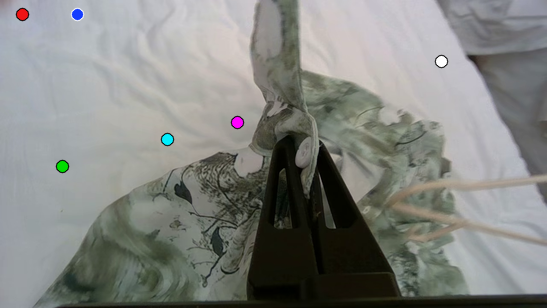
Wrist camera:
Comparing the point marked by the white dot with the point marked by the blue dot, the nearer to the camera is the point marked by the blue dot.
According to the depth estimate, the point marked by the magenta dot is thirty-eight centimetres from the camera.
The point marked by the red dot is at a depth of thirty-six centimetres.
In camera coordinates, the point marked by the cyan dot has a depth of thirty-five centimetres.
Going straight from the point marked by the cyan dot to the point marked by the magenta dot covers nine centimetres.
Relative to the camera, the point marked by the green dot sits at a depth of thirty-three centimetres.
